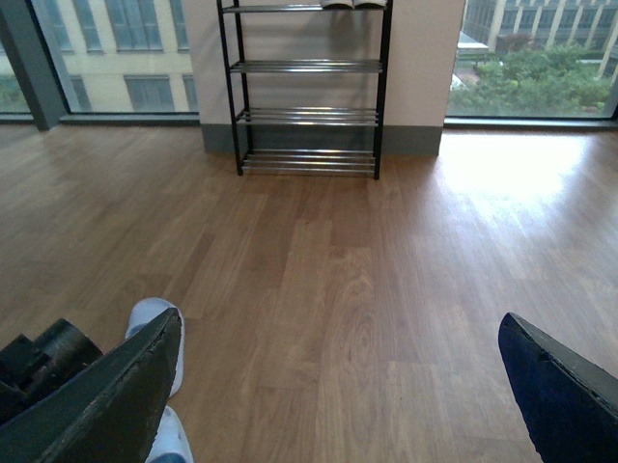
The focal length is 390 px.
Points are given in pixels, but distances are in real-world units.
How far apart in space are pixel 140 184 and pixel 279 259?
661mm

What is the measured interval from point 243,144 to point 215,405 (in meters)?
1.154

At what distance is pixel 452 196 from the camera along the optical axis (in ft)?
4.096

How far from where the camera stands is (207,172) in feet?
4.610

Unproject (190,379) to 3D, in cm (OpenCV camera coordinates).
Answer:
(-20.7, 25.1, 66.7)

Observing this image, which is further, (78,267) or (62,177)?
(62,177)

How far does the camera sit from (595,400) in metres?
0.070

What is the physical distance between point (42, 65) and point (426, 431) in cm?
210.4

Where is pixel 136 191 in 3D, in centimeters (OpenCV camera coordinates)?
(-57.2, -14.8, 127.0)

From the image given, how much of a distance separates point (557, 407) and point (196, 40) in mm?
1561

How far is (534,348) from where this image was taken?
0.085 metres

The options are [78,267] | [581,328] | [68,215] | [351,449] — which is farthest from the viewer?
[68,215]

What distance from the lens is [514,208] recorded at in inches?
46.53

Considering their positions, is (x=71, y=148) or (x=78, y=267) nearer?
(x=78, y=267)

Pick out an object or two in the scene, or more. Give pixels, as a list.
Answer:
- shoe rack (307, 116)

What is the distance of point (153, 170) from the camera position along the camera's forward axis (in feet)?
4.648

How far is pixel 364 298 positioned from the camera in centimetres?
83.5

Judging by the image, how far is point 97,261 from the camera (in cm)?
94.6
